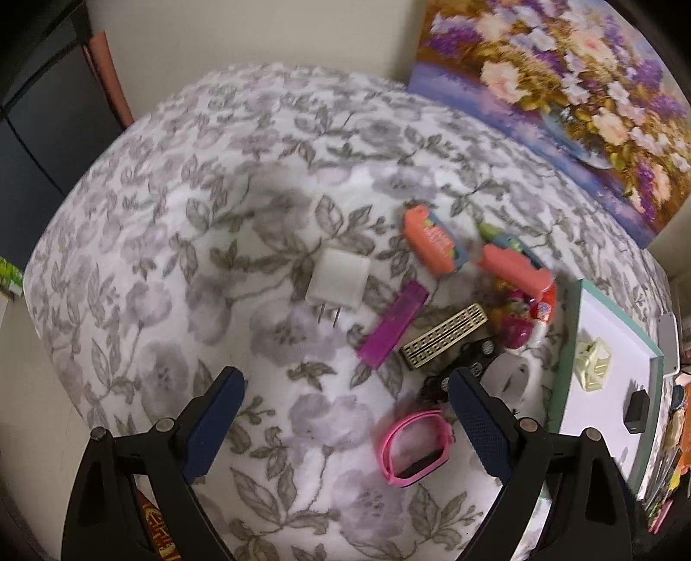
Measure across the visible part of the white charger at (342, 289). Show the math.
Actual size ≈ 4.1 cm
Opposite edges: (310, 280), (363, 295)
Size in pixels = sqrt((363 - 310)^2 + (295 - 280)^2) = 55 px
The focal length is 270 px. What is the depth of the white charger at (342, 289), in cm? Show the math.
Depth = focal length * actual size / size in pixels = 270 * 4.1 / 55 = 20.1 cm
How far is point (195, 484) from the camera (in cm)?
15.5
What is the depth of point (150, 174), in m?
0.275
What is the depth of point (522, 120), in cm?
29.2
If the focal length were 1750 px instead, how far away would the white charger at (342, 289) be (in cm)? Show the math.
Depth = focal length * actual size / size in pixels = 1750 * 4.1 / 55 = 130.5 cm
